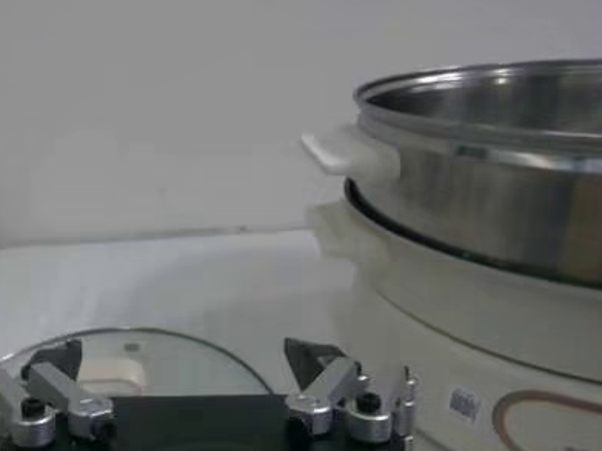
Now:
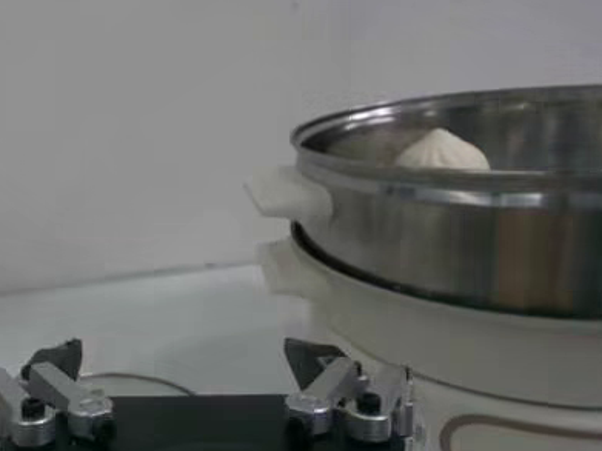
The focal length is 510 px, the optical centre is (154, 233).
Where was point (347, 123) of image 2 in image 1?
[415, 86]
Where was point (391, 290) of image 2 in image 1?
[455, 256]
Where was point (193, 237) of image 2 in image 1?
[228, 199]
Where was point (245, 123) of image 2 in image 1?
[292, 84]
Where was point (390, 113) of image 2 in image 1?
[461, 78]
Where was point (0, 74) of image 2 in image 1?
[43, 19]
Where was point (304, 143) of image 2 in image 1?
[369, 100]
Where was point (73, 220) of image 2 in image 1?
[108, 175]
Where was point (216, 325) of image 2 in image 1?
[249, 288]
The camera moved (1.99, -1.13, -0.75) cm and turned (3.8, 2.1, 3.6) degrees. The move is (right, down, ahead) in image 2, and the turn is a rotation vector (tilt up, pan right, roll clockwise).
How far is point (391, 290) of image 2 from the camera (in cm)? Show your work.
In image 1: (455, 256)
Lens distortion: small
With the camera's turn undone = (455, 256) rotated by (-3.8, -2.1, -3.6) degrees = (433, 271)
Parallax in x = 433 - 391 = 42 px
Pixels from centre = 433 - 154 = 279 px
Depth = (focal length × move right - pixels from centre × move ahead) / parallax = (510 × 1.99 - 279 × (-0.75)) / 42 = (1014.9 - (-209.25)) / 42 = 1224.15 / 42 = 29.1 cm
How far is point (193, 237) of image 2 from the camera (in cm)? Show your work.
In image 1: (228, 199)
Lens distortion: small
With the camera's turn undone = (228, 199) rotated by (-3.8, -2.1, -3.6) degrees = (208, 229)
Parallax in x = 208 - 193 = 15 px
Pixels from centre = 208 - 154 = 54 px
Depth = (focal length × move right - pixels from centre × move ahead) / parallax = (510 × 1.99 - 54 × (-0.75)) / 15 = (1014.9 - (-40.5)) / 15 = 1055.4 / 15 = 70.4 cm
